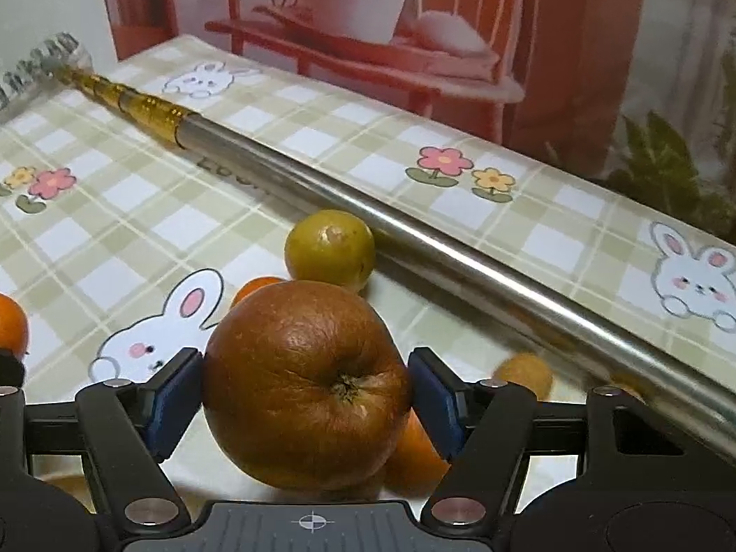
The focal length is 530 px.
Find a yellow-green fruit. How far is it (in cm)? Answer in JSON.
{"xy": [328, 247], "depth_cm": 26.5}
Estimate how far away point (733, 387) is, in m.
0.217
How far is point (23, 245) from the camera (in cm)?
35.3
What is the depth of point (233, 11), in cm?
73.8
